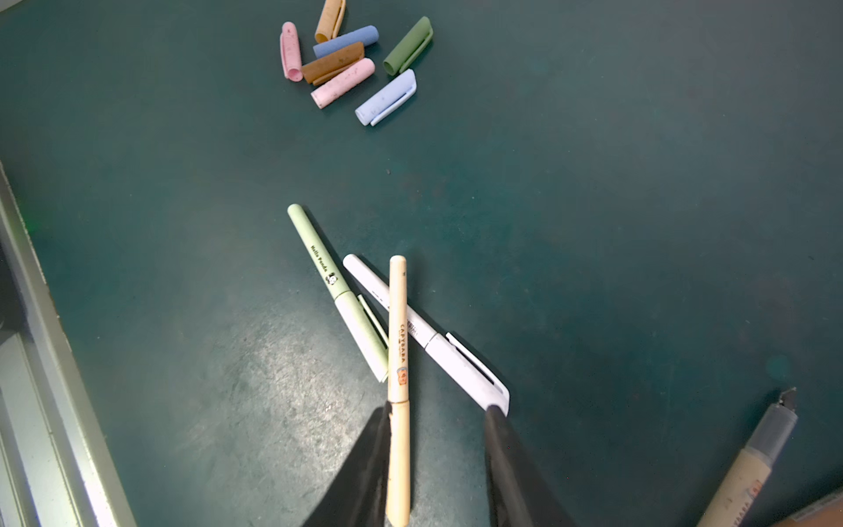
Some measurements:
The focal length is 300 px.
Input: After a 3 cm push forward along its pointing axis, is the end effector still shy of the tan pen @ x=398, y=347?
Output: Yes.
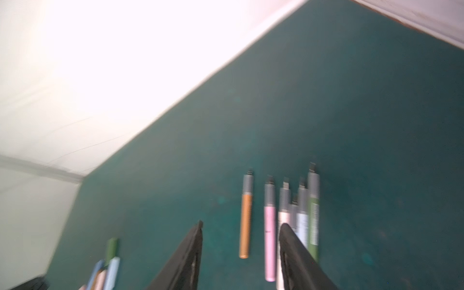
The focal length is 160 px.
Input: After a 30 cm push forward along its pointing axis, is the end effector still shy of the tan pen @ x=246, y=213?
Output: No.
